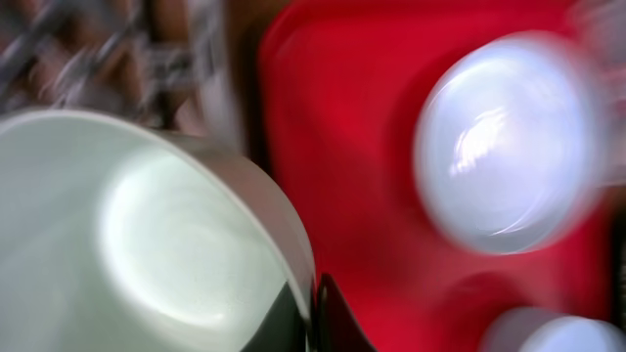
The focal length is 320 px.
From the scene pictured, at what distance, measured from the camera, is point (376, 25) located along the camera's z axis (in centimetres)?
24.8

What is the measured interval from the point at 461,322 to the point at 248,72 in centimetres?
29.0

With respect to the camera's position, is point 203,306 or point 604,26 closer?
point 203,306

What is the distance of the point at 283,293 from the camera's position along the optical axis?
0.077m

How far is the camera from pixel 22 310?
0.120m

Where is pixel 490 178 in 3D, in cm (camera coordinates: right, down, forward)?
(15.9, 0.1, 28.4)

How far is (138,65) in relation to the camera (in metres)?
0.204

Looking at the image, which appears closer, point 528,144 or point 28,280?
point 28,280

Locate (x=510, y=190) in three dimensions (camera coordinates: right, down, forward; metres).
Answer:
(0.181, 0.012, 0.290)

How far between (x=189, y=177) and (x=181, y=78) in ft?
0.349

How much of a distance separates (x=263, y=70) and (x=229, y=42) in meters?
0.031

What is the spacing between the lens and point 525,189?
0.293m

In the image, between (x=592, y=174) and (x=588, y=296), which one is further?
(x=588, y=296)

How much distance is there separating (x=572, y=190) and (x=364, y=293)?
0.216 meters

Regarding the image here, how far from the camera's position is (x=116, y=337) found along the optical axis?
13.3 cm

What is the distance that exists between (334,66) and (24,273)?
21.4 centimetres

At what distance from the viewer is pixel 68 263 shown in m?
0.125

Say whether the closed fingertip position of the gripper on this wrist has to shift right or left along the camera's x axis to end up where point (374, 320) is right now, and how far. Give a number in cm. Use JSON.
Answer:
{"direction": "right", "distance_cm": 5.4}

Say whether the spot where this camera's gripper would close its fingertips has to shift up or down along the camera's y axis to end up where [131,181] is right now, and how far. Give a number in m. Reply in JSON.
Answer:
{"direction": "up", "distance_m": 0.032}

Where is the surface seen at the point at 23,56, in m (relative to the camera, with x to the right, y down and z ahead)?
(-0.175, -0.073, 0.190)

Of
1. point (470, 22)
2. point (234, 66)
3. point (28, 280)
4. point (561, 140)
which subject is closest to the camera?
point (28, 280)

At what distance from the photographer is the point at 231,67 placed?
0.739 feet

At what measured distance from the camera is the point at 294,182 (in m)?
0.246

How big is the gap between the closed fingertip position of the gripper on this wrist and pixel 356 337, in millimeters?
38

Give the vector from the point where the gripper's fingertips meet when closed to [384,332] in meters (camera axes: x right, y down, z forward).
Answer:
(0.064, 0.104, 0.183)

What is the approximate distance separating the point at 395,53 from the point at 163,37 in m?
0.171

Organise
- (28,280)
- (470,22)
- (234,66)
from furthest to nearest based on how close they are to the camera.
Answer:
(470,22), (234,66), (28,280)
